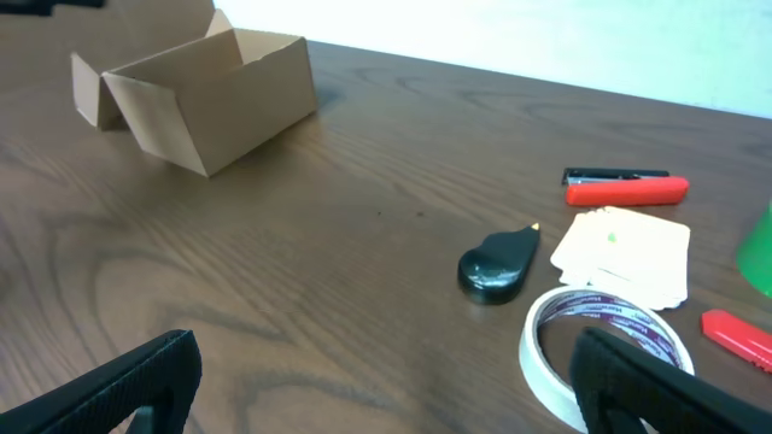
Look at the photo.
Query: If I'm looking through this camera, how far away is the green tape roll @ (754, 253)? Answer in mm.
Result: About 285 mm.
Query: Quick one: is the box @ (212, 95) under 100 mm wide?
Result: No
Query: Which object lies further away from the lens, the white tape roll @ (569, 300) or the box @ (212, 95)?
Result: My answer is the box.
